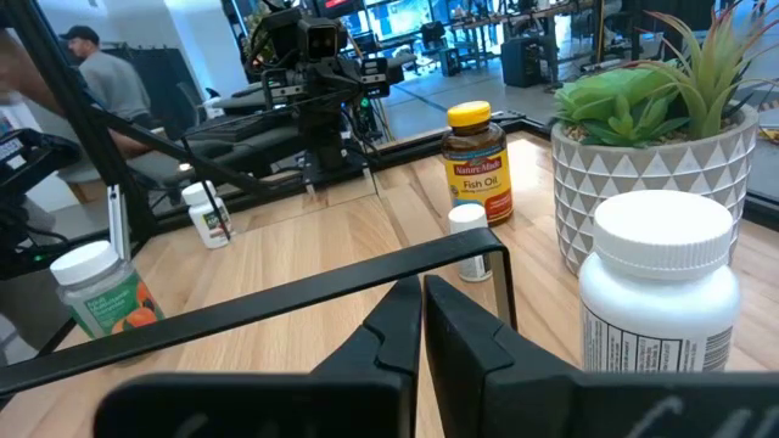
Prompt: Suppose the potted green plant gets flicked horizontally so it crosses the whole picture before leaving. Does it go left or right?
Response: left

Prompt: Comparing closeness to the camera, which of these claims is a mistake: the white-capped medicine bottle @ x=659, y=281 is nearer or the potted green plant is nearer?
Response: the potted green plant is nearer

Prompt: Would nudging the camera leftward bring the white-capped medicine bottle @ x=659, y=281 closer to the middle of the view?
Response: no

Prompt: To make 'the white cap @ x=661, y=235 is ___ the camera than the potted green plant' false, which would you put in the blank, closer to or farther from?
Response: farther from

